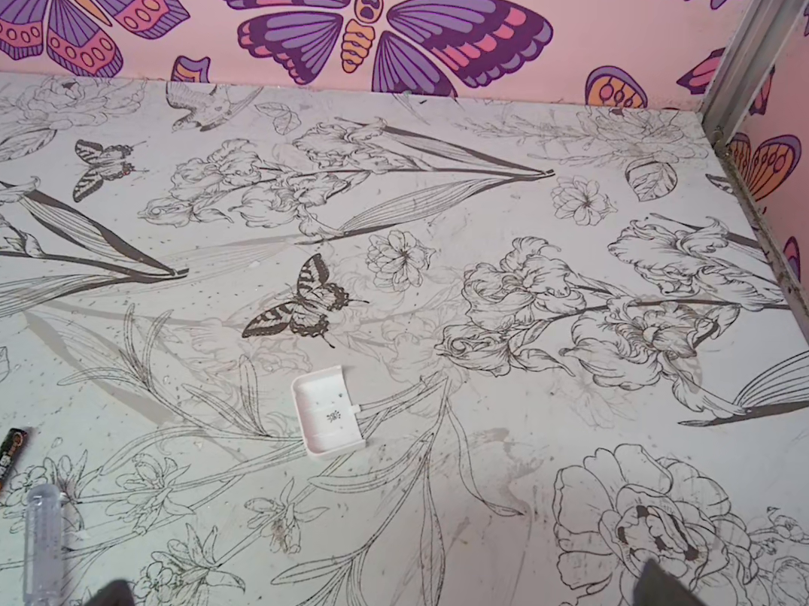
the white battery cover measured width	4 cm
the white battery cover estimated length	5 cm
